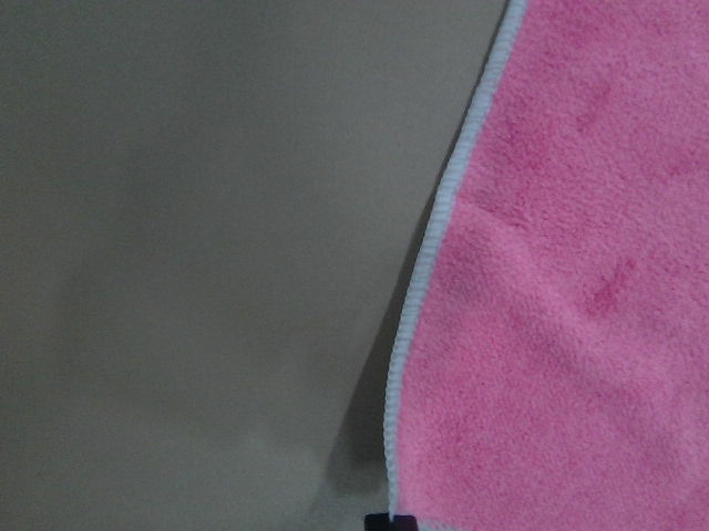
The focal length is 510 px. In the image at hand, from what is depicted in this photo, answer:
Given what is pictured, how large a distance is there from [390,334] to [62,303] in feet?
0.359

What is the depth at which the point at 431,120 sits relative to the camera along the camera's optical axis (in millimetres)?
179

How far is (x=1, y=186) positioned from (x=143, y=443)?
95 mm

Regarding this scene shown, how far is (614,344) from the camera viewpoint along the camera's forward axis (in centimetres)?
18.8

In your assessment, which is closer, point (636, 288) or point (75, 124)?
point (75, 124)

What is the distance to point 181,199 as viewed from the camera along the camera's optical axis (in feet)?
0.559

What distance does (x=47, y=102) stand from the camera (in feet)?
0.539

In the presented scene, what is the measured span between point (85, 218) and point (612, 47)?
0.629 ft

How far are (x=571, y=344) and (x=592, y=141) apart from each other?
0.242 feet

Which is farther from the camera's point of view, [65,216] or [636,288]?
[636,288]

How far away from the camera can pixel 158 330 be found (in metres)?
0.171

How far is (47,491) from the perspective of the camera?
17.0 centimetres

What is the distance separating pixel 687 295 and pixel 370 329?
119mm

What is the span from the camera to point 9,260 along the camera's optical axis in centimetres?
16.5

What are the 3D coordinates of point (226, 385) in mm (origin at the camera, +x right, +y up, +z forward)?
(-43, -40, 175)

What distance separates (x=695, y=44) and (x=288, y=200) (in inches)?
6.31

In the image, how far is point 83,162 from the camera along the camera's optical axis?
0.546 feet

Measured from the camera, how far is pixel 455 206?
0.591 ft

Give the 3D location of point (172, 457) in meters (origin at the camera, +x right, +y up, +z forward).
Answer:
(-0.062, -0.064, 0.174)

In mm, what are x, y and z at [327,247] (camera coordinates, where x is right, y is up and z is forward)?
(-9, 7, 176)
